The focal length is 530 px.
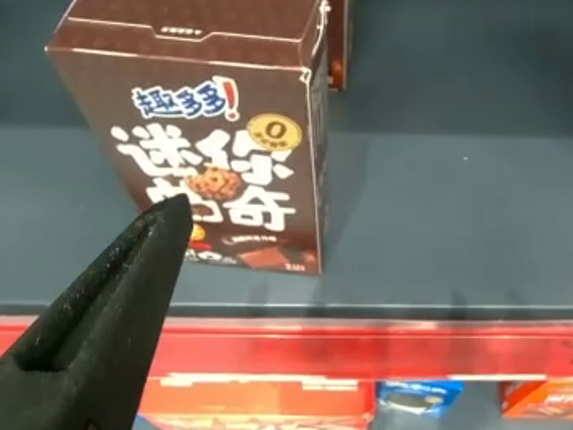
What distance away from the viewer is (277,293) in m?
0.30

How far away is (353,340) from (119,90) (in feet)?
0.56

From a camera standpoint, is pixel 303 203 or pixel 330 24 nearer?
pixel 303 203

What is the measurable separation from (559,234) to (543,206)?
21 millimetres

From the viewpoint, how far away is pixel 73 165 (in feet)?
1.18

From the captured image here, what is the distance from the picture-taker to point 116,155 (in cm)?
24.0

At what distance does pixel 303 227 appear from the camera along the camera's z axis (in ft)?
0.85

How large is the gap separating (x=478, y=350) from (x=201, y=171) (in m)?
0.18

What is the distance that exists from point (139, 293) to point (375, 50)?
1.141 feet

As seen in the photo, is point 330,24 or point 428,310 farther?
point 330,24

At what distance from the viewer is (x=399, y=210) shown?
32.2cm

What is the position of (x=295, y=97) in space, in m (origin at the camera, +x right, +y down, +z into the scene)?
(0.004, -0.042, 0.191)

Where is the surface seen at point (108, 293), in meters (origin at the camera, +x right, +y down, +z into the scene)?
(-0.032, 0.015, 0.100)

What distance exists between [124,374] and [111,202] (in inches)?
10.22

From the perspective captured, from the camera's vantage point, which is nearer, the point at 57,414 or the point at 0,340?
the point at 57,414

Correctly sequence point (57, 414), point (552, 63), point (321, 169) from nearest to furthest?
point (57, 414)
point (321, 169)
point (552, 63)

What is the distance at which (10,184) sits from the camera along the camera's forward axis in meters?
0.36

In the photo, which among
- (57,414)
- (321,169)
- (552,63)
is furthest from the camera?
(552,63)

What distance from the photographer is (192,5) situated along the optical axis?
7.58 inches

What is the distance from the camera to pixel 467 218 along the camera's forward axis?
31.5 centimetres

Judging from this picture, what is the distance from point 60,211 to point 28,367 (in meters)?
0.28

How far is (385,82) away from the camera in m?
0.39

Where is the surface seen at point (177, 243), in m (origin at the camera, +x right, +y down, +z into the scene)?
(-0.025, 0.007, 0.129)
